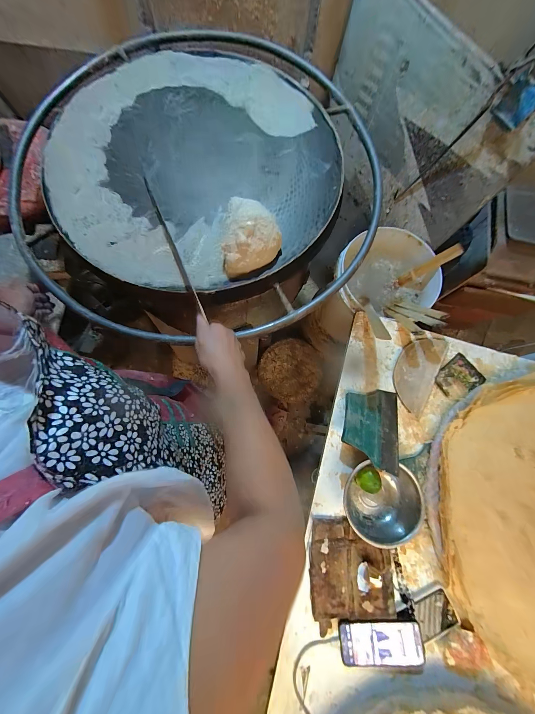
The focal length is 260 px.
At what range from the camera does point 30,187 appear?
72.7 centimetres

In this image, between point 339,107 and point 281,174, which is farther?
point 339,107

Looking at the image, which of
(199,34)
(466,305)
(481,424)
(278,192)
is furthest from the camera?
(466,305)

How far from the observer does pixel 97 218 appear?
1.728 ft

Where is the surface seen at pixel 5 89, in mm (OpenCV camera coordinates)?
(-927, -948, 918)

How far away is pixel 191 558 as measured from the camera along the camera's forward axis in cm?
17.3

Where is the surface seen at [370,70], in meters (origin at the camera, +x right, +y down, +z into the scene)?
(0.285, -0.791, 0.716)

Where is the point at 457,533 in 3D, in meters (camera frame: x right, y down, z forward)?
(0.402, 0.373, 0.549)

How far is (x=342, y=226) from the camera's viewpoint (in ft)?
3.426

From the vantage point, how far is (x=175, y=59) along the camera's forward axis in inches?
25.99

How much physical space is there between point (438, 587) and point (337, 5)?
1345 mm

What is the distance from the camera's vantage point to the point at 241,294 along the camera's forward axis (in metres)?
0.529

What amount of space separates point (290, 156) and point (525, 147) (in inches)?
18.98

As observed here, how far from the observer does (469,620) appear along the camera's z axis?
525 mm

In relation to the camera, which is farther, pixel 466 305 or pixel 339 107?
pixel 466 305

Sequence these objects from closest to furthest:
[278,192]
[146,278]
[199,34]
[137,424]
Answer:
[137,424] < [146,278] < [278,192] < [199,34]

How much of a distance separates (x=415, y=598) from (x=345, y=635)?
0.166 meters

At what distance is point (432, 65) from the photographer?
607 mm

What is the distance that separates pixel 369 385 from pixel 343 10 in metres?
0.916

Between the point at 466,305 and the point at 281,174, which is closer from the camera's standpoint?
the point at 281,174

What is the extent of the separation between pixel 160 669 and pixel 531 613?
31.91 inches

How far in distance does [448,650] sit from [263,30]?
63.90 inches

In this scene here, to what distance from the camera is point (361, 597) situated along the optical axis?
0.542 metres
